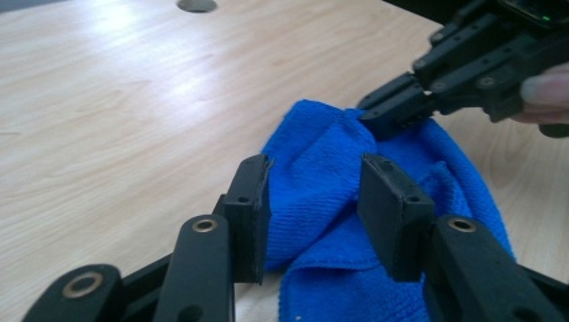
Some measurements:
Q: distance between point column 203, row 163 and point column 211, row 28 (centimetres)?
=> 20.0
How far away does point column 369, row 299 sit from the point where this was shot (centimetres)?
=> 12.0
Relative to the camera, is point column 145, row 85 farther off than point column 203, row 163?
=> yes
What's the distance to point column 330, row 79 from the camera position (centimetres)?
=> 29.3
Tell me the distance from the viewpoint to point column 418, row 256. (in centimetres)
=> 7.4
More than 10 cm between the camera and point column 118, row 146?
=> yes
